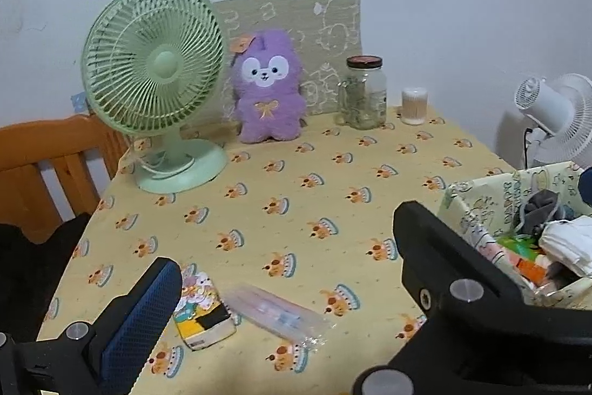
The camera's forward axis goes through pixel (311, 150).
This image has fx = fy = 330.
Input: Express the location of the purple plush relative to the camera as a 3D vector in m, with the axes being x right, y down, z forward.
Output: [-0.089, -0.110, 0.611]
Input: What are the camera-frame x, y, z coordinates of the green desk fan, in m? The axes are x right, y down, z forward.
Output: [-0.207, -0.142, 0.364]
